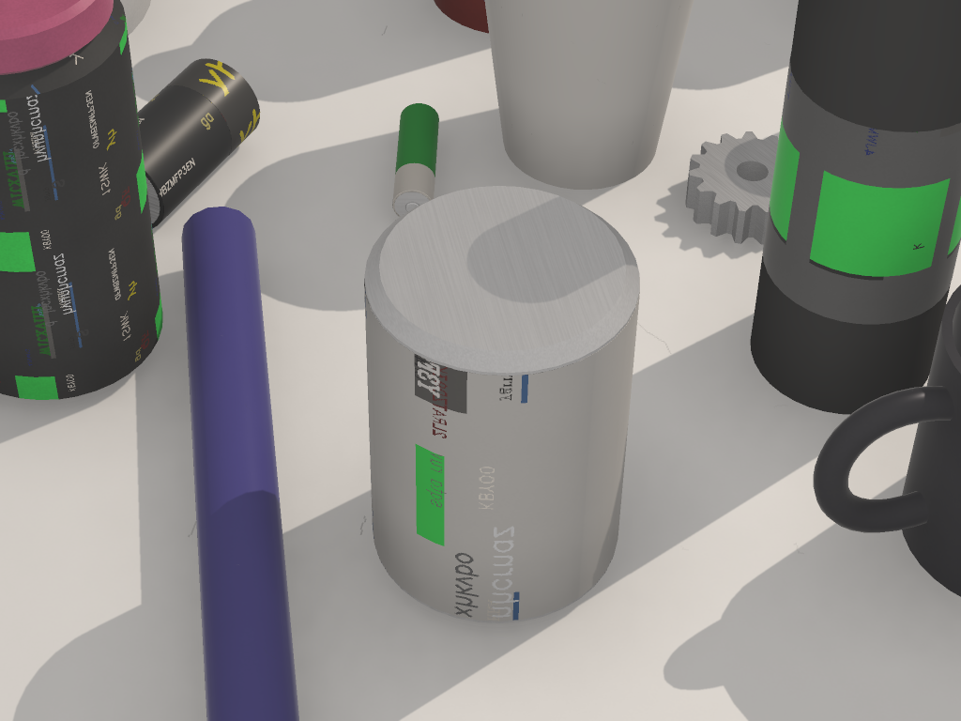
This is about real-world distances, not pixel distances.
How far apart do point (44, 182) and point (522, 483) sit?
167 millimetres

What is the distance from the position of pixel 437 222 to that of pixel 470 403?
2.21 inches

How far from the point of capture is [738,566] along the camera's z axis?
63.6cm

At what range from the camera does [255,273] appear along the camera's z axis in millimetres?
700

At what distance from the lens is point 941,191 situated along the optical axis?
622 millimetres

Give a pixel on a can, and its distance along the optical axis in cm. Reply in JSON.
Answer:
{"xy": [498, 400], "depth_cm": 55.0}

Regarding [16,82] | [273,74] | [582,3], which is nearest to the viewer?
[16,82]

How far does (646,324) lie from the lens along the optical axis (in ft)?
2.334

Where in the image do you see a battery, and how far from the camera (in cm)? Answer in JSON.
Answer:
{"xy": [416, 158], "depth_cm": 75.0}

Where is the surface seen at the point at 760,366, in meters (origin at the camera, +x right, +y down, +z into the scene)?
(0.092, 0.002, 0.694)

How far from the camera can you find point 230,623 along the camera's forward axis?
23.10 inches

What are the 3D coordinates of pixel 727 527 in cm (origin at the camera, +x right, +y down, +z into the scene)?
(7.5, 5.1, 64.7)

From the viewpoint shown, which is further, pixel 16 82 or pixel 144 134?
pixel 144 134

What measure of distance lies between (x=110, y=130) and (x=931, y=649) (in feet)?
0.927

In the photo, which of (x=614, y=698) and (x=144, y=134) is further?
(x=144, y=134)

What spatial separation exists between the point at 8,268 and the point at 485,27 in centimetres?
26.1

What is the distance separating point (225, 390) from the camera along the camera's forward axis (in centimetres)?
65.1

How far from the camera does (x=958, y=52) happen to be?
58.6cm

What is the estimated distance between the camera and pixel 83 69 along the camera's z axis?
23.60 inches
